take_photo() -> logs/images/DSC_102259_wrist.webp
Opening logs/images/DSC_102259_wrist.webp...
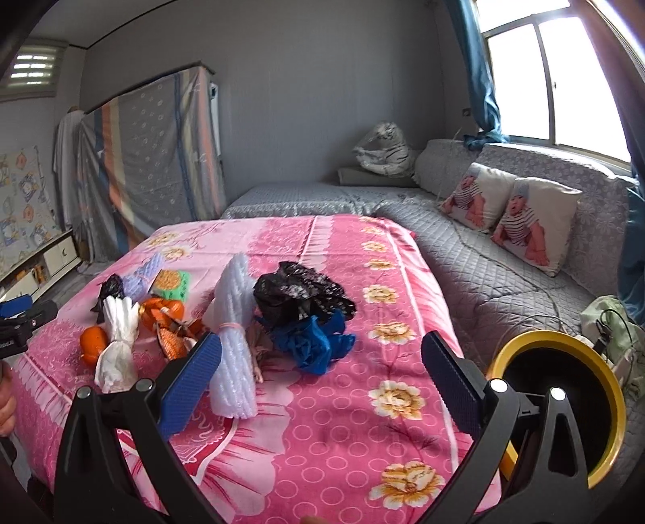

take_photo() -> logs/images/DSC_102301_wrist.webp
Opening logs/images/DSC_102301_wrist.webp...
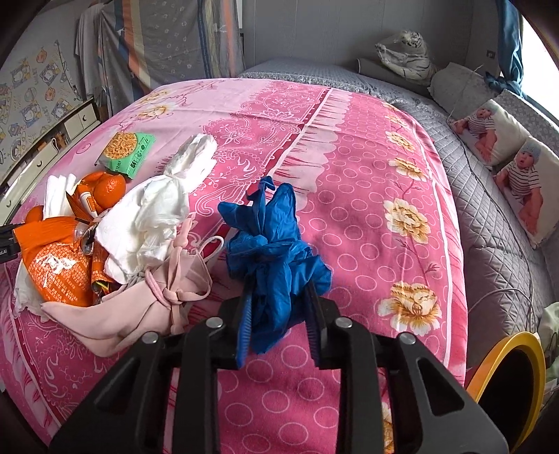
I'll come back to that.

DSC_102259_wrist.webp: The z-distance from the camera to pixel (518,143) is 1.23 m.
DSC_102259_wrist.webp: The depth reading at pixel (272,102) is 1.96 m.
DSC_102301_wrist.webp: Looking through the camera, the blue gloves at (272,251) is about 0.11 m away.
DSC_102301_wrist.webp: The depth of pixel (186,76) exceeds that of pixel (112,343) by 1.34 m.
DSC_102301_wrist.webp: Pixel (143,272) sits 0.11 m from the camera.
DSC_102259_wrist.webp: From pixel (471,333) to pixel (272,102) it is 2.36 m.
